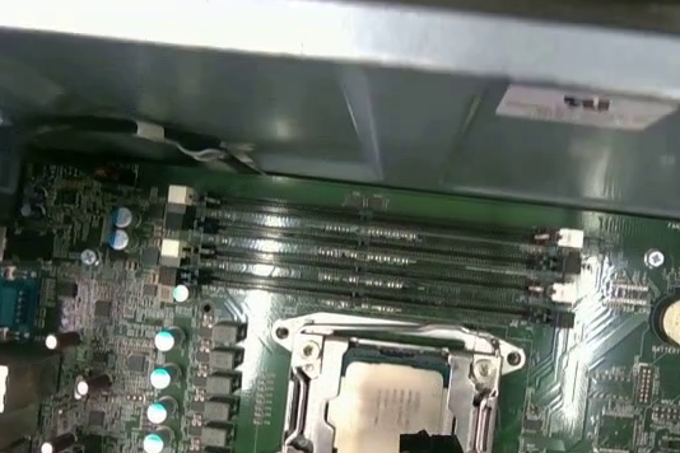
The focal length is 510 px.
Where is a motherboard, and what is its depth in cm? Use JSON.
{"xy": [242, 336], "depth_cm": 20.6}
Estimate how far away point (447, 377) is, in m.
0.20
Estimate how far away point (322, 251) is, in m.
0.20
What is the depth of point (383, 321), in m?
0.20
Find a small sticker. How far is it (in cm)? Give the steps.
Position in the image: (522, 101)
Opposite edges: (502, 99), (662, 117)
Span in the image = sqrt((662 - 502)^2 + (117 - 99)^2) = 161 px
True span ≈ 3.0 cm
Distance from the camera = focal length * true span / span in the image = 510 * 3.0 / 161 = 9.5 cm
